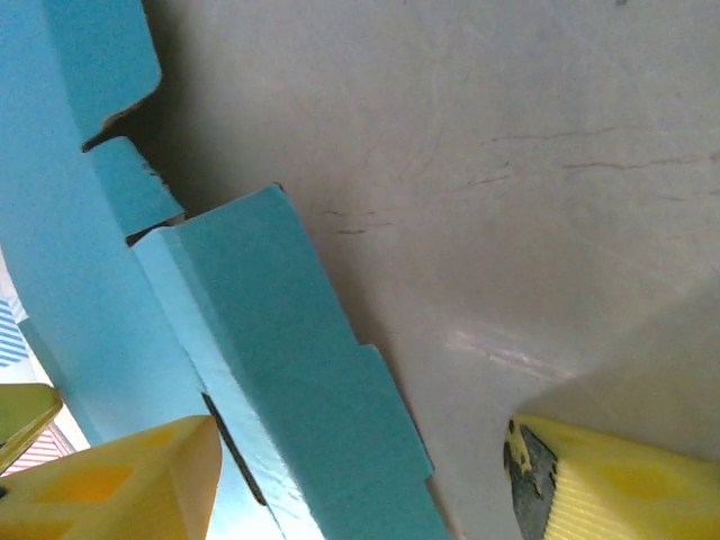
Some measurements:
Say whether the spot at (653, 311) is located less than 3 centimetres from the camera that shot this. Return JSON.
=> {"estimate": false}
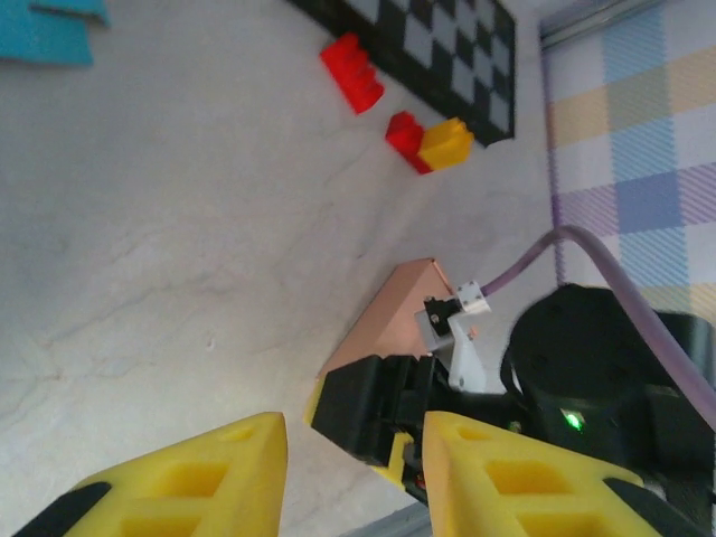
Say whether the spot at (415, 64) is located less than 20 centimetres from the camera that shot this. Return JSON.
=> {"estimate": false}
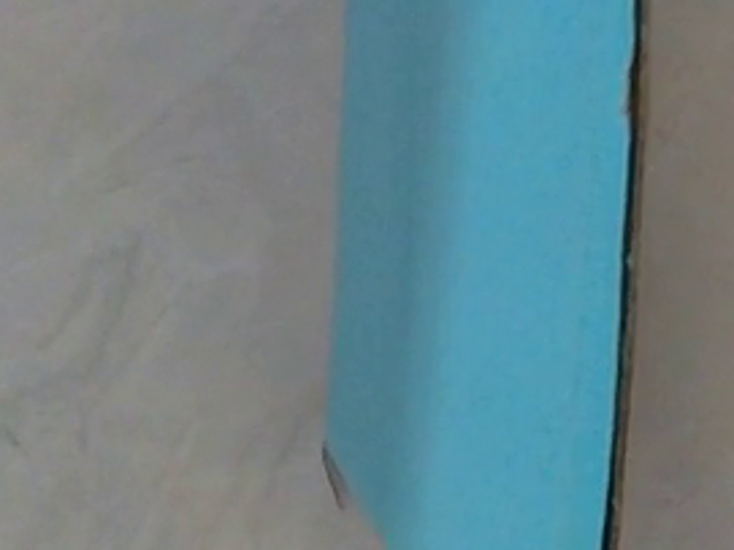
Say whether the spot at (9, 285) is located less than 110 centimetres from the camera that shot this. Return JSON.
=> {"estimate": true}
